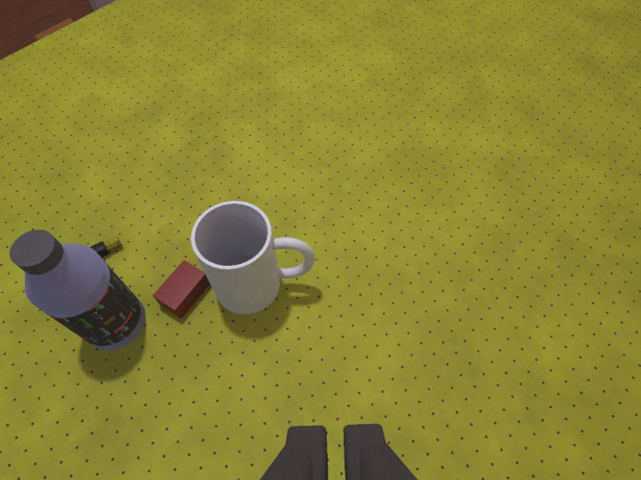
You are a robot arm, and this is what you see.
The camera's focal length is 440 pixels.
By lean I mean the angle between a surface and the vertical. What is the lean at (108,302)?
0°
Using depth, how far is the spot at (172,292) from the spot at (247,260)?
84 mm
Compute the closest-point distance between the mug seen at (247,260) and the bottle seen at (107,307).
71 mm
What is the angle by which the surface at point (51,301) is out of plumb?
29°
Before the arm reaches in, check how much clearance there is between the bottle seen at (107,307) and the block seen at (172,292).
15 mm
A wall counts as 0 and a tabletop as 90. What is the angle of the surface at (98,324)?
0°
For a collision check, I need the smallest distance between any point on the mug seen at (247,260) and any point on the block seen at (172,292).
4 mm
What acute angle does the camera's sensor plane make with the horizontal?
30°
